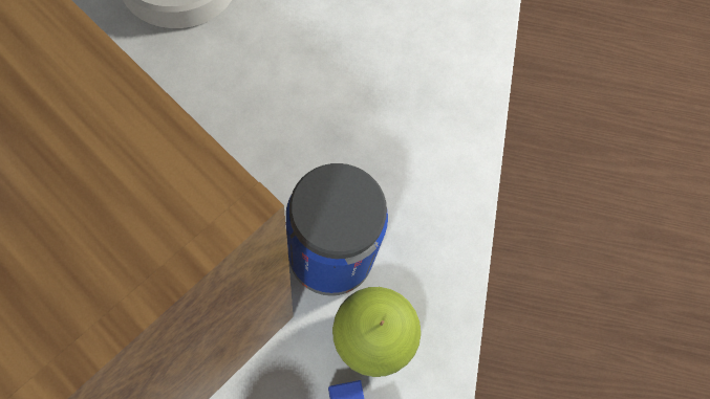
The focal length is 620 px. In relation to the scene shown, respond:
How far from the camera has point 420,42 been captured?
680 millimetres

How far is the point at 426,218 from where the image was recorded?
1.992ft

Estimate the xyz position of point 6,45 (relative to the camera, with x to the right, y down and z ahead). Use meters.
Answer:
(-0.176, -0.078, 0.313)

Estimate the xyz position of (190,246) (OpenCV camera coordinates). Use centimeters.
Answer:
(-7.5, 2.2, 28.3)

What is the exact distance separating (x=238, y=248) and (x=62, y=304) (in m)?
0.079

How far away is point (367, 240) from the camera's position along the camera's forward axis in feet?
1.494

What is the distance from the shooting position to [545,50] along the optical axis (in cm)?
155.2

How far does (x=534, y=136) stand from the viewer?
146.2cm

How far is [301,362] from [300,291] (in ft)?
0.208

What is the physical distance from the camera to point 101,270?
27.6 cm

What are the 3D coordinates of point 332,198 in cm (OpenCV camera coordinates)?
(-1.7, -0.1, 46.5)

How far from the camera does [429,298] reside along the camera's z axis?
579 mm

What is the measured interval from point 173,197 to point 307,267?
21.9cm

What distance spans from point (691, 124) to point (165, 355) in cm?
151.6

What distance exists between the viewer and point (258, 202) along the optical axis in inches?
11.53

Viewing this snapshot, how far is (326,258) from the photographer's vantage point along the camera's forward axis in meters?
0.465
